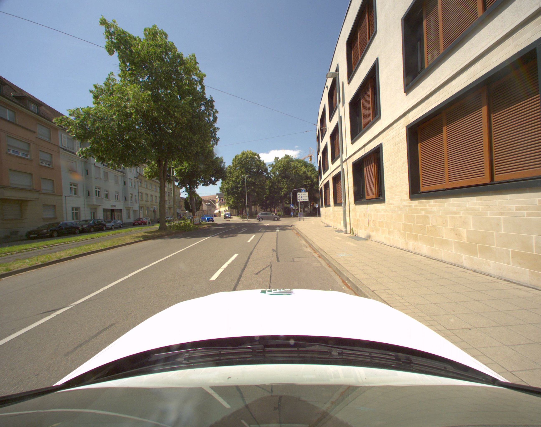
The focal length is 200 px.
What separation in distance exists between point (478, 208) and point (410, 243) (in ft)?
7.43

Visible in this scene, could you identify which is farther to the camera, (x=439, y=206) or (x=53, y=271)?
(x=53, y=271)

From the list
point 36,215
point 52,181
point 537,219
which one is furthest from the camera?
point 52,181

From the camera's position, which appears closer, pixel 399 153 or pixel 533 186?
pixel 533 186

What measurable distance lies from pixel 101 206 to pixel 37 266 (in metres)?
36.4

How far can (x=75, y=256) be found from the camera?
24.3ft

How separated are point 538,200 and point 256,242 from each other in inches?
340

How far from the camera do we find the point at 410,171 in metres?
5.73

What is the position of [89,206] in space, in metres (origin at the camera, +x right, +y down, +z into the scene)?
(-28.70, -0.81, 31.41)

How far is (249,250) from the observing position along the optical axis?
7840 millimetres

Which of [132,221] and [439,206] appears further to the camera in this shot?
[132,221]

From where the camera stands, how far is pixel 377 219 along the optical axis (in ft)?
25.8

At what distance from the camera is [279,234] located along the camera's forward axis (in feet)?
43.5

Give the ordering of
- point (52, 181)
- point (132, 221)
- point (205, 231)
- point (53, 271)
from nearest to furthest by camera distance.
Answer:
point (53, 271)
point (205, 231)
point (52, 181)
point (132, 221)

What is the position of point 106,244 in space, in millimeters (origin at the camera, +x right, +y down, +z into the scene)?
(-7916, 1521, 9552)

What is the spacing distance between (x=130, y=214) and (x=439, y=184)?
5400 cm

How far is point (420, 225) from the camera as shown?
17.8ft

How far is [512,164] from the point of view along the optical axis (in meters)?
3.48

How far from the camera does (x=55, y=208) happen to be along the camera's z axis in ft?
82.5

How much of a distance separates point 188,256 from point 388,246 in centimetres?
668

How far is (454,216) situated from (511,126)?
1784 mm

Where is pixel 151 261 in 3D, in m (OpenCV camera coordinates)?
(-3.80, 1.52, 6.29)

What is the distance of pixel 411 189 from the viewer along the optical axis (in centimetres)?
578
